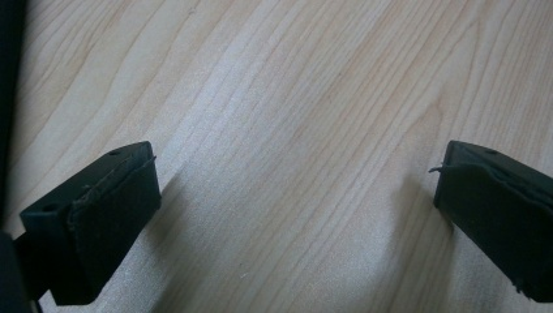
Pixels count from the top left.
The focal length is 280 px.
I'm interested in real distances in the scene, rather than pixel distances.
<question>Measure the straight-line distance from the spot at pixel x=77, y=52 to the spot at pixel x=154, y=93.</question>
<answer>1.6 inches</answer>
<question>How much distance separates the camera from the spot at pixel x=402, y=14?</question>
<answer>5.2 inches</answer>
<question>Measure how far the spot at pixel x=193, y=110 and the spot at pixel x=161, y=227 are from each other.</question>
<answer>1.8 inches</answer>
